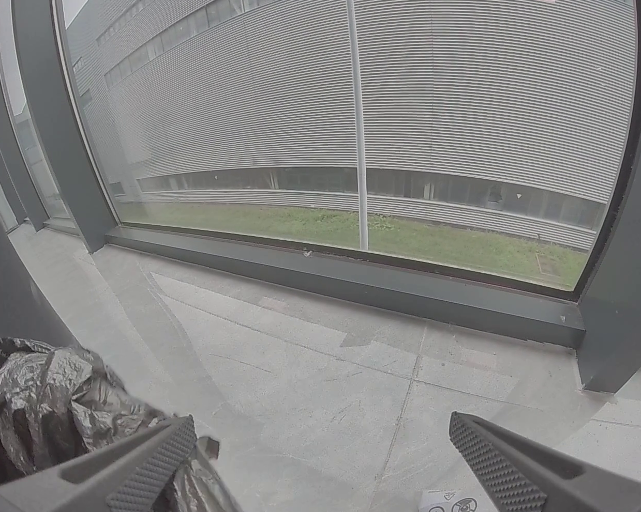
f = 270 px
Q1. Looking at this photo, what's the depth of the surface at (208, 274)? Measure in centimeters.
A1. Close to 61.4 cm.

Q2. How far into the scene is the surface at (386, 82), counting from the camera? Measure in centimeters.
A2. Looks like 36.5 cm.

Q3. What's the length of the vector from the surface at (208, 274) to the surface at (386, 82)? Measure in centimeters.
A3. Looks like 53.8 cm.

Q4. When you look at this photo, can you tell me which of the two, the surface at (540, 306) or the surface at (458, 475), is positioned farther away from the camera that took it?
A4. I'd go with the surface at (540, 306).

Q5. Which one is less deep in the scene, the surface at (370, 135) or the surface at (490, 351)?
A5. The surface at (490, 351) is nearer the lens.

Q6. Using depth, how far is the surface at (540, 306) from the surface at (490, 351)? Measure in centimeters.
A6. I get 11.6 cm.

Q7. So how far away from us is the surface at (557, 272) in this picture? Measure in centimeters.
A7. Somewhere near 36.6 cm.

